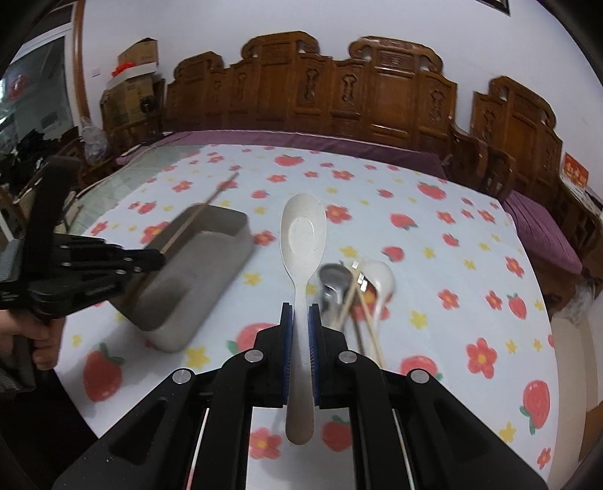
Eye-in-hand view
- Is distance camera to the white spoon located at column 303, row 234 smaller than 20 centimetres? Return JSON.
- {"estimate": true}
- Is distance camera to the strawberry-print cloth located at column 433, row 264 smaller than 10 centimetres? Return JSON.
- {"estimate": false}
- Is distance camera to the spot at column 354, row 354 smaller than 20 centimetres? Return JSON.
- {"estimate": true}
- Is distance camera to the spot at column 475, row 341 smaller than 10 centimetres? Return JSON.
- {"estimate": false}
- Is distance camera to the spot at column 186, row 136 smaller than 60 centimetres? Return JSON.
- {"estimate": false}
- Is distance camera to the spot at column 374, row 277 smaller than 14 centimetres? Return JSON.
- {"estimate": false}
